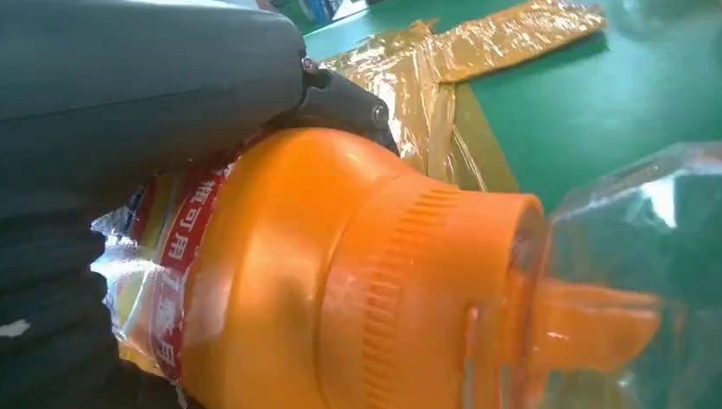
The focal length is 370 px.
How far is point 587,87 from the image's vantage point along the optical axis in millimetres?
191

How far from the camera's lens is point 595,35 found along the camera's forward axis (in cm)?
22.2

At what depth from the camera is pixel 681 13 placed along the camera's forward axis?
0.665 ft

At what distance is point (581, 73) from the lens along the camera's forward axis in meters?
0.201

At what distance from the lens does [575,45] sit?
0.224m

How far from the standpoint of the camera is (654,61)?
0.184 metres

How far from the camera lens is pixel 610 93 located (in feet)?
0.592

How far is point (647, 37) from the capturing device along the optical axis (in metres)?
0.200

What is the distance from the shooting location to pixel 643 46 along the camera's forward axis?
195 mm
